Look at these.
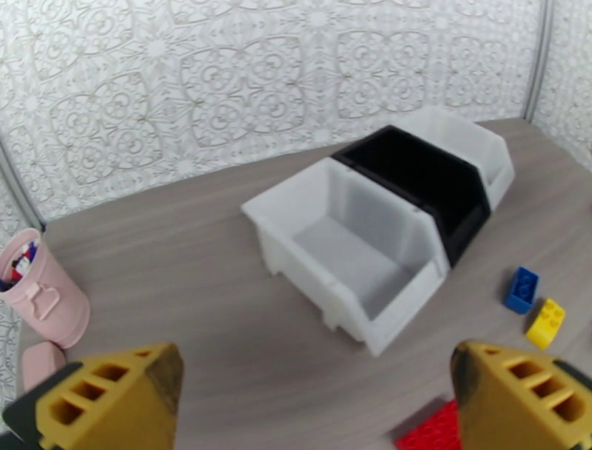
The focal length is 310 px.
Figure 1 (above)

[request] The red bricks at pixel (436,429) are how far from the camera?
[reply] 185 mm.
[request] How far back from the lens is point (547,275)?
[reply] 299 mm.
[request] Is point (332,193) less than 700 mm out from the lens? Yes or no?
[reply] Yes.
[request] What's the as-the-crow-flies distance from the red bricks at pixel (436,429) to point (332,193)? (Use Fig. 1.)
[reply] 278 mm.
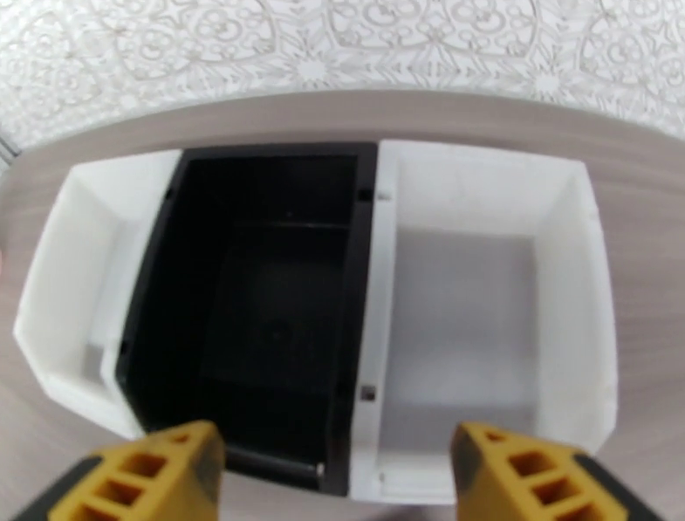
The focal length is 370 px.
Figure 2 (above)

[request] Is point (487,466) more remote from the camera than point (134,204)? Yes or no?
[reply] No.
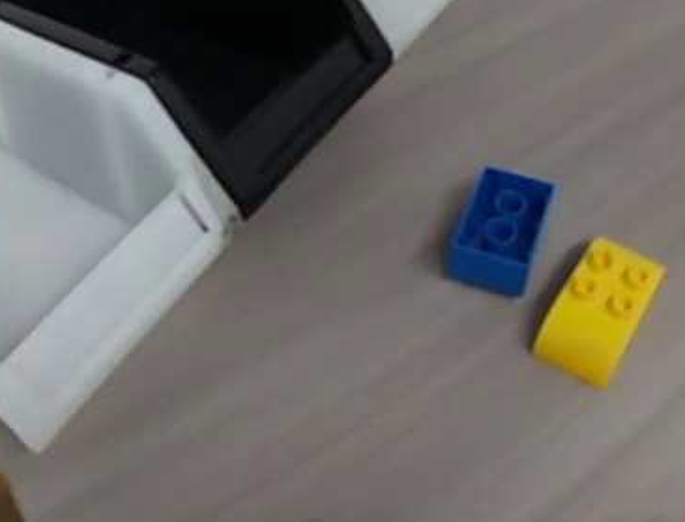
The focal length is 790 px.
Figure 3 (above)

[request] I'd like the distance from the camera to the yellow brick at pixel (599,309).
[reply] 280 mm.
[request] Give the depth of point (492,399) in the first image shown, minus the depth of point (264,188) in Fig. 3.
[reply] -238 mm.
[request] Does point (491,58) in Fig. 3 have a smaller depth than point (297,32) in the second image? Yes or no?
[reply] No.
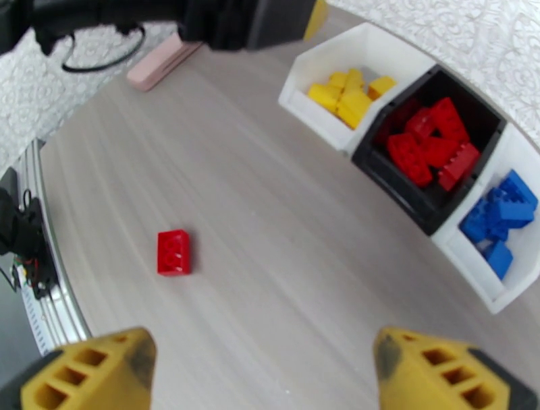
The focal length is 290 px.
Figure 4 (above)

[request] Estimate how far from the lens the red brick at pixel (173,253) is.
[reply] 294 mm.
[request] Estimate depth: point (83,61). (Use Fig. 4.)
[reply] 472 mm.
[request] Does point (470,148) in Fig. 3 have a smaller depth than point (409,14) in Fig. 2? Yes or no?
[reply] No.
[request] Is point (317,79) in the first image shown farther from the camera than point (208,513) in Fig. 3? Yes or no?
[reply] Yes.
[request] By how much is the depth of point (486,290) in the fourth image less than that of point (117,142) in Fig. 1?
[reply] 207 mm.
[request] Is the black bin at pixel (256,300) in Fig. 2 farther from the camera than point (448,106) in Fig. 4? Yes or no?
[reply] No.
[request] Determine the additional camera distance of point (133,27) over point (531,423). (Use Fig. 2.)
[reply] 82 mm.
